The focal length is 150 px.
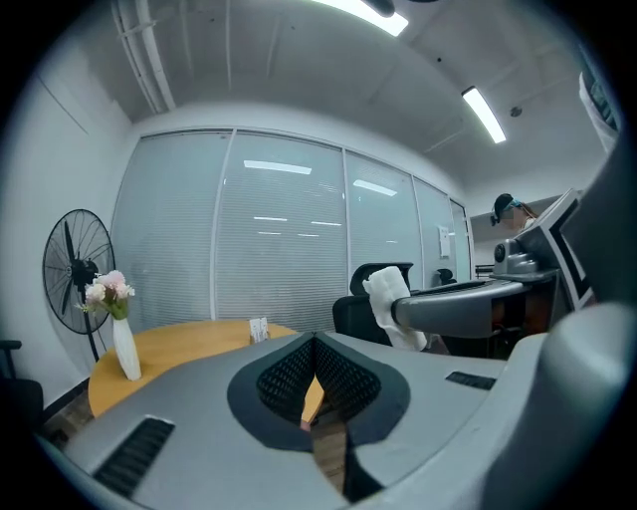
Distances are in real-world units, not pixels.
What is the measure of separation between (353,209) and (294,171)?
662mm

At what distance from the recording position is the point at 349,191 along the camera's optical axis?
1413mm

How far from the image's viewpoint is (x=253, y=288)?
3.484 ft

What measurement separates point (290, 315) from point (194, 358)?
0.746m

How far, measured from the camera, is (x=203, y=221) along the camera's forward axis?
3.190 ft

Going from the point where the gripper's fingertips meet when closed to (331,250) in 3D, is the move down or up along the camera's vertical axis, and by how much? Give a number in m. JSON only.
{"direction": "up", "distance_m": 0.087}

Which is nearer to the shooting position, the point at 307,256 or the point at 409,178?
the point at 307,256

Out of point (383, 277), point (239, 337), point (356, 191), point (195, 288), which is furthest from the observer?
point (356, 191)

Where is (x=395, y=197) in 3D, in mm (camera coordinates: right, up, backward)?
(926, 688, -1646)

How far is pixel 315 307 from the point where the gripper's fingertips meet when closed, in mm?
1157

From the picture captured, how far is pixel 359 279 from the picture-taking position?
0.705 meters

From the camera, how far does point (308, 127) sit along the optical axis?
52.94 inches

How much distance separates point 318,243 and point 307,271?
0.827ft

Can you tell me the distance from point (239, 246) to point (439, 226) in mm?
2676

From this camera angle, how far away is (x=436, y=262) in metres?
1.845

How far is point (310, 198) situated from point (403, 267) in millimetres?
950

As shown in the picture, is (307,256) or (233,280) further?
(307,256)

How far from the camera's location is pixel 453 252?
2.090 meters

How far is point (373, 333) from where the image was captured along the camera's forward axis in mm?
699

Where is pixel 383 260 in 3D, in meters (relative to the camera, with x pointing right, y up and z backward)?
(0.662, -0.062, -1.473)

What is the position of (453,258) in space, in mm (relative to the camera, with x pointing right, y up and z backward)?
(2297, -70, -2074)

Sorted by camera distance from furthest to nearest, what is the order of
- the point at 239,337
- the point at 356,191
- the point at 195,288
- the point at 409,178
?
1. the point at 409,178
2. the point at 356,191
3. the point at 195,288
4. the point at 239,337

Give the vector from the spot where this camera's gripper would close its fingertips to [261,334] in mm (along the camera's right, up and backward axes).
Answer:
(-307, -360, -586)

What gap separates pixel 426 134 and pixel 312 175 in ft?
9.758

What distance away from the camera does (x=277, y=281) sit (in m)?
1.124

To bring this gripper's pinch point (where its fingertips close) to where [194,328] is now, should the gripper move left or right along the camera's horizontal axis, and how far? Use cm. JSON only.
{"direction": "left", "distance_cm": 78.3}

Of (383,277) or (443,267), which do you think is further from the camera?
(443,267)
